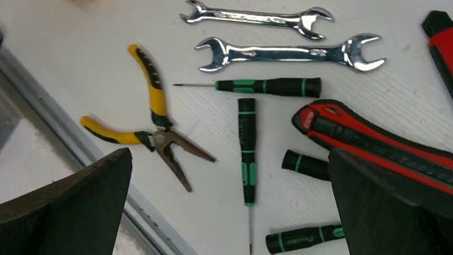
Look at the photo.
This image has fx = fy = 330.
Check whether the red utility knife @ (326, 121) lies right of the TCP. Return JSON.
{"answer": true}
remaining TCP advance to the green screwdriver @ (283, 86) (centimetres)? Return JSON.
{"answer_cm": 12.0}
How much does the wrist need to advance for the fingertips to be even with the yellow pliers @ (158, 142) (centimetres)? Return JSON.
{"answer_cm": 11.1}
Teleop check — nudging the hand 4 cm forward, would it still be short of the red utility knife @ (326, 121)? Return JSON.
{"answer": true}
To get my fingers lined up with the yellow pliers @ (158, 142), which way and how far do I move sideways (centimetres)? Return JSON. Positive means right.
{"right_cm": -7.1}
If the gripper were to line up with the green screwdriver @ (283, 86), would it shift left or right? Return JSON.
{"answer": "right"}
